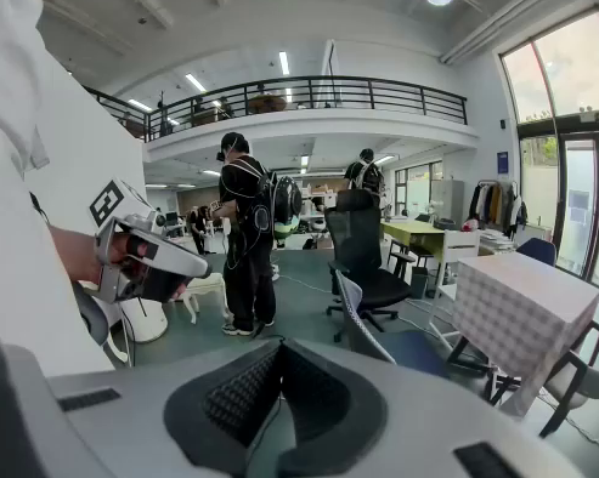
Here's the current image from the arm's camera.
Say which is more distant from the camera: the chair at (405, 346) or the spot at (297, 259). spot at (297, 259)
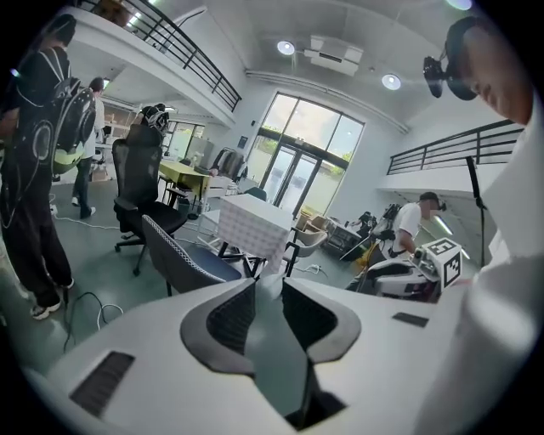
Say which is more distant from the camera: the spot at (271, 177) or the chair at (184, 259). spot at (271, 177)
